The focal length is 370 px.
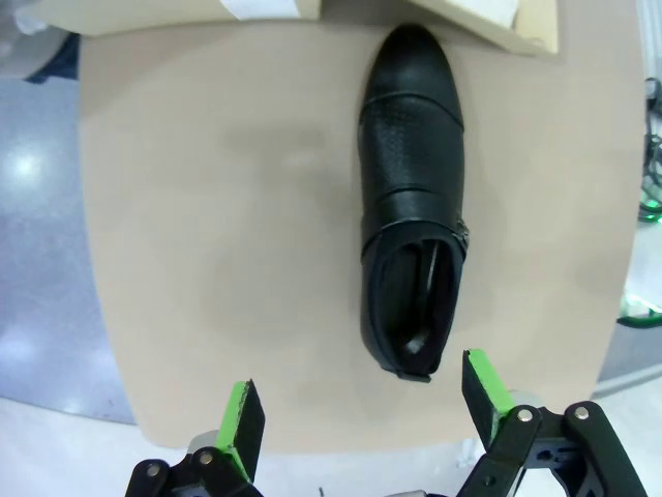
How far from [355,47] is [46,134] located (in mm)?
1327

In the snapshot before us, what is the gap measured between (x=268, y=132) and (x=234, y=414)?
24.3 cm

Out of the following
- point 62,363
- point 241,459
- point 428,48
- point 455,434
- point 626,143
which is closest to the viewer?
point 241,459

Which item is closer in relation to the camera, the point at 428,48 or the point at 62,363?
the point at 428,48

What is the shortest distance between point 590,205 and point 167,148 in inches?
16.34

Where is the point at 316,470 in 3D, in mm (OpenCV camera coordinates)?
(-94, 825, 1378)

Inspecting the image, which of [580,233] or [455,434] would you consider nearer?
[580,233]

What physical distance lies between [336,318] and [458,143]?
0.190 meters

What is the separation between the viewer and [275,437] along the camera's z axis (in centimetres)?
39.6

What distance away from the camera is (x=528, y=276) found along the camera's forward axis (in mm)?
350

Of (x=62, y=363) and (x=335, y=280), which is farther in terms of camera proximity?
(x=62, y=363)

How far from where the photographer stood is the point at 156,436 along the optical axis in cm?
38.8

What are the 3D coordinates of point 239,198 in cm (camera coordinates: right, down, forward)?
(-8.5, -6.0, 30.6)

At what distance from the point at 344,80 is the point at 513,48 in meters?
0.153

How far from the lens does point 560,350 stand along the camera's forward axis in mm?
386

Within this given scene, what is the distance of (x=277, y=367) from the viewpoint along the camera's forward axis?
0.363 meters

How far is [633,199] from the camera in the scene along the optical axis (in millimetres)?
328

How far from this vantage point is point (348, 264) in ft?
1.091

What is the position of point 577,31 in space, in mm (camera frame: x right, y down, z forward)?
(241, -239, 268)

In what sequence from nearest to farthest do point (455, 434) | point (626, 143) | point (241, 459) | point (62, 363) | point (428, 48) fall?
1. point (241, 459)
2. point (428, 48)
3. point (626, 143)
4. point (455, 434)
5. point (62, 363)

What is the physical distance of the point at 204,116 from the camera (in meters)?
0.280

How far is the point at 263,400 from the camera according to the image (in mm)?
377

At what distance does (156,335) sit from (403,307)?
245mm
